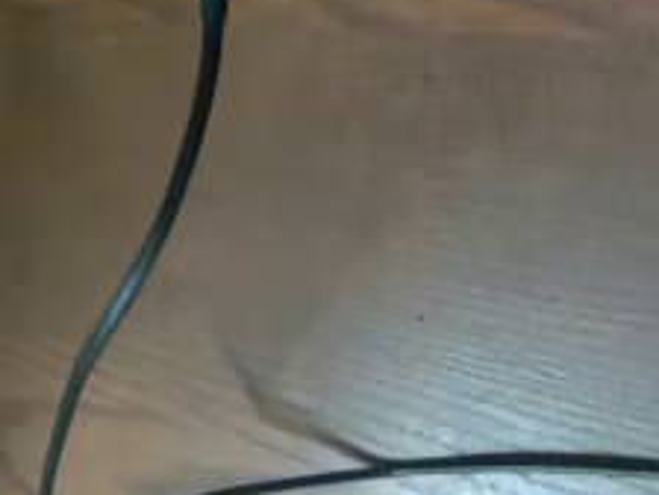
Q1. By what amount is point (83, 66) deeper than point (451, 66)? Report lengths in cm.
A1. 7.0 centimetres

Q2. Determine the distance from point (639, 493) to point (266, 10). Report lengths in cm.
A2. 23.0 centimetres

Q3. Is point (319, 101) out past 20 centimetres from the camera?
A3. yes

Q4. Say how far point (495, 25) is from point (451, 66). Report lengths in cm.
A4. 2.0 centimetres

